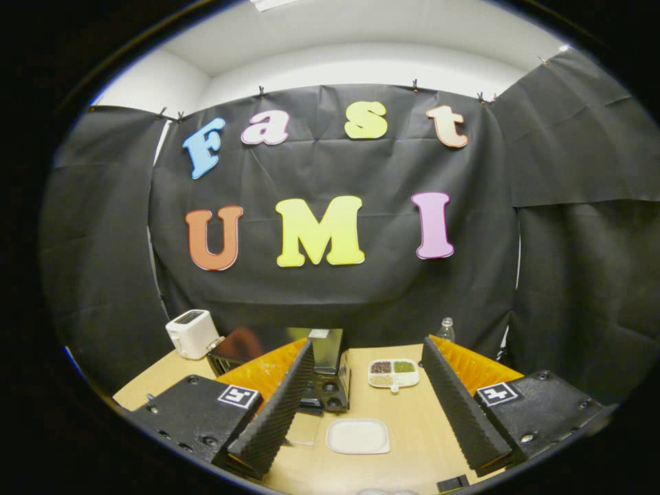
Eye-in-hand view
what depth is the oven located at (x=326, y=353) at Approximately 47.8 centimetres
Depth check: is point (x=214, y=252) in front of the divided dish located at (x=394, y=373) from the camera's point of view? No
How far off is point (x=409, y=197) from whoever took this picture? Approximately 84.2 centimetres
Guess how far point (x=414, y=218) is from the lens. Approximately 83.1 centimetres
